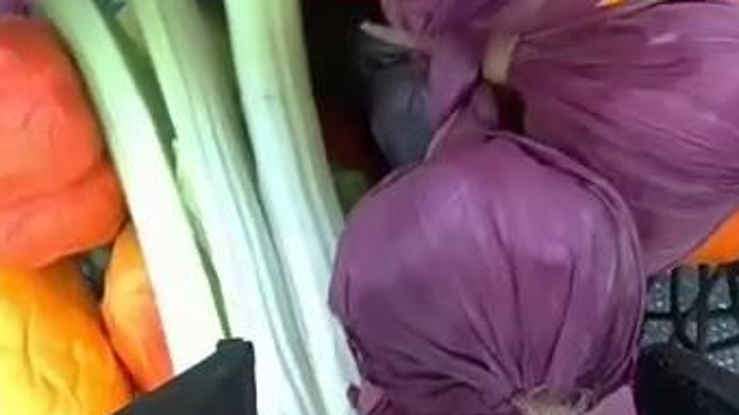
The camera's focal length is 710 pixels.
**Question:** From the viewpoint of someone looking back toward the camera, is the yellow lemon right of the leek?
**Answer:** yes

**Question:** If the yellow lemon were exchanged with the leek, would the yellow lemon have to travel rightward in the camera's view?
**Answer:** yes

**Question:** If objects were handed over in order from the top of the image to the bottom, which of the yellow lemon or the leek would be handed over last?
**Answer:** the yellow lemon

